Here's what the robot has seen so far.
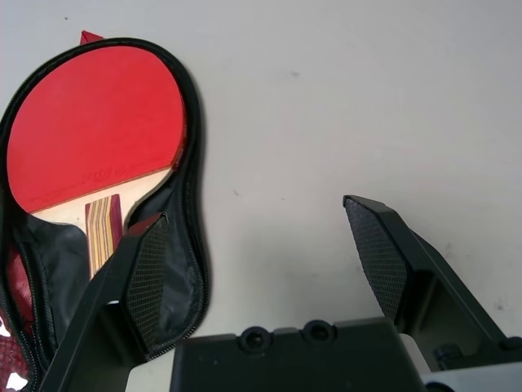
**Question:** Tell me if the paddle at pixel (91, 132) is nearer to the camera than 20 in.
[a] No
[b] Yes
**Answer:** [b] Yes

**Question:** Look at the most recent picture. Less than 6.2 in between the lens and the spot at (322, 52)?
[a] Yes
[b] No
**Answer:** [b] No

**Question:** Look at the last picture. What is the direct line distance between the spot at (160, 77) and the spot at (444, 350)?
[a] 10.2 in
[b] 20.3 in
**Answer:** [a] 10.2 in

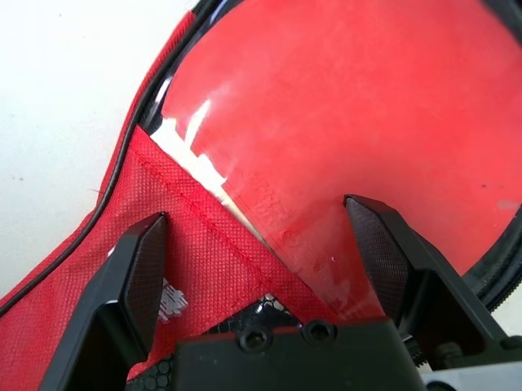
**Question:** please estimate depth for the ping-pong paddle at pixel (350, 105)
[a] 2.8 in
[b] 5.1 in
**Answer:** [b] 5.1 in

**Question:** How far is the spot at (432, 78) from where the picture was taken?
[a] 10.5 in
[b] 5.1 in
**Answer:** [b] 5.1 in

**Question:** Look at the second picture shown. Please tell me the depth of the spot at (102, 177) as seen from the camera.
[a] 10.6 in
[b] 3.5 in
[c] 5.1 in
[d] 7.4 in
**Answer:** [c] 5.1 in

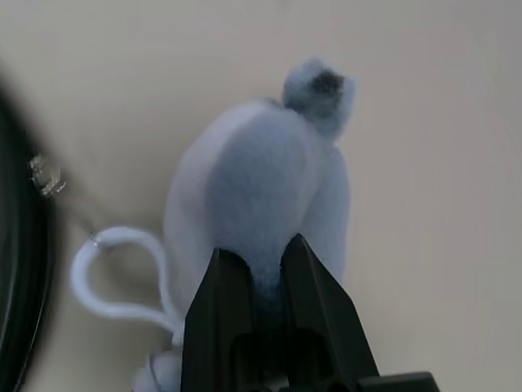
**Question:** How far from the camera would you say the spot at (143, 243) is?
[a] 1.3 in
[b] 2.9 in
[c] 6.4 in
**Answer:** [c] 6.4 in

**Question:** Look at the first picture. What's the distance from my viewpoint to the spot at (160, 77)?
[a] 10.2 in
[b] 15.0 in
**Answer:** [a] 10.2 in

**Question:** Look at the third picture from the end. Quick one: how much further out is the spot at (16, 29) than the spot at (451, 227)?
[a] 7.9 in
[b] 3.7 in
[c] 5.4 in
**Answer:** [b] 3.7 in

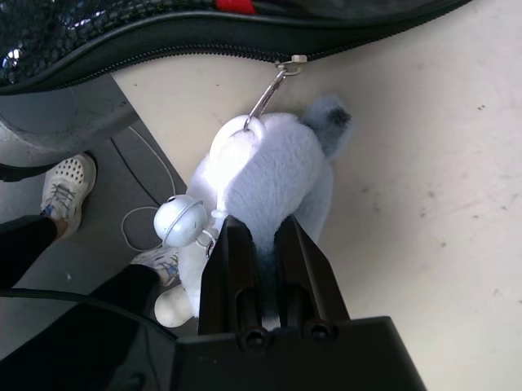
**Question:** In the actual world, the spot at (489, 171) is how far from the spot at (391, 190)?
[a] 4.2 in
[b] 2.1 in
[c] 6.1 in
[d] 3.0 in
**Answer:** [b] 2.1 in

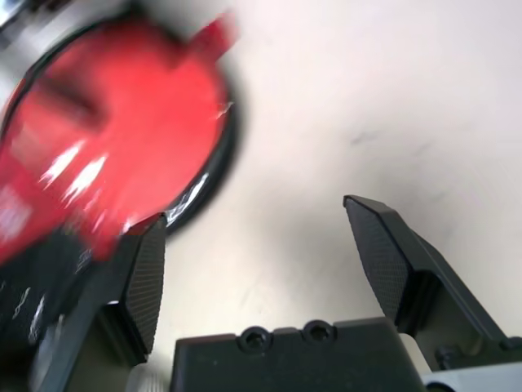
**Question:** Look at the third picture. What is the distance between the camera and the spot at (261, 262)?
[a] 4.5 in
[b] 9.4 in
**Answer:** [a] 4.5 in

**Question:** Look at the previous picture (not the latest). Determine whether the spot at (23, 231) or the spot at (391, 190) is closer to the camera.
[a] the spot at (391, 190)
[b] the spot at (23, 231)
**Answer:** [a] the spot at (391, 190)

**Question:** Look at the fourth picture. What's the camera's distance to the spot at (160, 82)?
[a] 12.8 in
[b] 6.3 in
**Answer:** [b] 6.3 in

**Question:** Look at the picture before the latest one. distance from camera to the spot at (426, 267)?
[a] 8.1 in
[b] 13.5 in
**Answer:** [a] 8.1 in

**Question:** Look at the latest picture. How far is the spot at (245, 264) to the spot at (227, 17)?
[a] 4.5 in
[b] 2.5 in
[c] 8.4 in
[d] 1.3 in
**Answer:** [c] 8.4 in

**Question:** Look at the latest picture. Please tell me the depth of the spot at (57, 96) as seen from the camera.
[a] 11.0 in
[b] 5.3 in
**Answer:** [a] 11.0 in

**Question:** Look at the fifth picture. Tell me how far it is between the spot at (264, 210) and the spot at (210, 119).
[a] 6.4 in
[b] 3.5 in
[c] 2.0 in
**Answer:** [b] 3.5 in

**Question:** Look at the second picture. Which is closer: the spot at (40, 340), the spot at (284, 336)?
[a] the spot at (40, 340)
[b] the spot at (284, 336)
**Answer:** [b] the spot at (284, 336)

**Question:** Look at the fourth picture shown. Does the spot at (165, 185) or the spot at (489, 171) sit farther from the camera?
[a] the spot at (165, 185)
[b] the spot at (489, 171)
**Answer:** [a] the spot at (165, 185)

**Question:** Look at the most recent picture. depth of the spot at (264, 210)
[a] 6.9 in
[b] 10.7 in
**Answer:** [b] 10.7 in

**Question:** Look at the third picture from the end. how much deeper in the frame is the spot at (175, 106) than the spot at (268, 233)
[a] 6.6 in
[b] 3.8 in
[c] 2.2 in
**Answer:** [c] 2.2 in

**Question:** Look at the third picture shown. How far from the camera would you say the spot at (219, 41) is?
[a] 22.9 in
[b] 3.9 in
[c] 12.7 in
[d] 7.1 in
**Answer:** [d] 7.1 in

